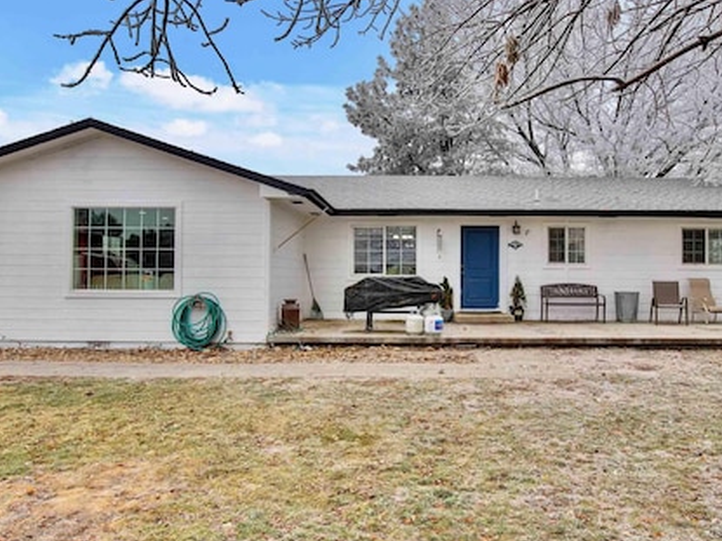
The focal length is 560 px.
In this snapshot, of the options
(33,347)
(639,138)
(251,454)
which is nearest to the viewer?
(251,454)

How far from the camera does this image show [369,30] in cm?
336

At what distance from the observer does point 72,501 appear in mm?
3129

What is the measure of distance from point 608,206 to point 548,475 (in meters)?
9.67

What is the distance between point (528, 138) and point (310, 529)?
63.0 ft

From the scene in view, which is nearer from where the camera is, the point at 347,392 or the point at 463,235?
the point at 347,392

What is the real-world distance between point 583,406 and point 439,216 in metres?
7.13

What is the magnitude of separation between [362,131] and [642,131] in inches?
418

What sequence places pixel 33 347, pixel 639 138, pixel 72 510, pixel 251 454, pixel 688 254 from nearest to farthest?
pixel 72 510 < pixel 251 454 < pixel 33 347 < pixel 688 254 < pixel 639 138

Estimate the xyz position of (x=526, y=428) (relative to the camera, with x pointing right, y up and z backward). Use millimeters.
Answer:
(1356, -1296, -4397)

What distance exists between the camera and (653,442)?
4.00 metres

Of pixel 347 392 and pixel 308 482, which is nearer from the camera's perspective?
pixel 308 482

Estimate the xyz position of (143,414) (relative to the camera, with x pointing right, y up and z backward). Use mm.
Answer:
(-1920, -1296, -5065)

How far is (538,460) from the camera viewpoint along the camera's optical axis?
11.9 ft

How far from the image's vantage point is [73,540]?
266cm

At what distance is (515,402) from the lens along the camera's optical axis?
5284mm

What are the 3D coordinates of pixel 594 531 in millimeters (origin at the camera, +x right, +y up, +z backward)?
(1150, -1286, -2595)

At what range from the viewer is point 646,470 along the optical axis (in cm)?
342

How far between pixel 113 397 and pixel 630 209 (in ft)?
33.6

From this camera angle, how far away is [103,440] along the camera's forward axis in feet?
14.1

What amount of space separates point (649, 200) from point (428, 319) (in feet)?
20.8

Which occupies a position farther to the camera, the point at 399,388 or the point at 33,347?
the point at 33,347

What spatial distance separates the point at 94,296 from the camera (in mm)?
9338
